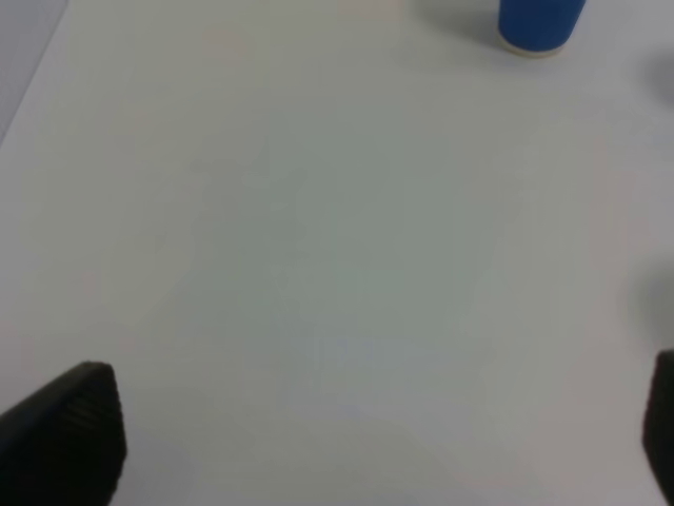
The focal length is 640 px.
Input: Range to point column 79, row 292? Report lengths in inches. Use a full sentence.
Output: Point column 79, row 292 lies at roughly 14.0in from the camera.
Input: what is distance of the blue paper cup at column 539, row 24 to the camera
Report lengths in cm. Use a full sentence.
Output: Relative to the camera, the blue paper cup at column 539, row 24 sits at a depth of 42.8cm.
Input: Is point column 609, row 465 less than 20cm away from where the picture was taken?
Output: No
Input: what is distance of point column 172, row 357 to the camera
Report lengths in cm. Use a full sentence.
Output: From the viewpoint of this photo, point column 172, row 357 is 33.2cm away.
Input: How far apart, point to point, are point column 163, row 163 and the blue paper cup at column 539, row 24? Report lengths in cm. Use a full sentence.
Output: The distance of point column 163, row 163 from the blue paper cup at column 539, row 24 is about 26.4cm.
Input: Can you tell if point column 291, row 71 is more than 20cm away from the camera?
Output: Yes
